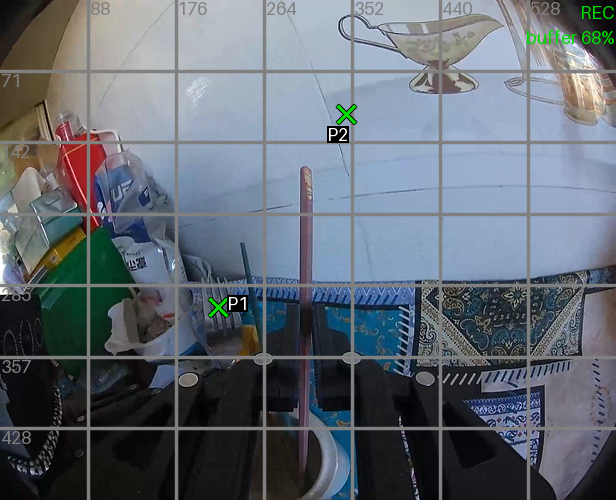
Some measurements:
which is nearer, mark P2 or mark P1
mark P2
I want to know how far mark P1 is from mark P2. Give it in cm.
approx. 26 centimetres
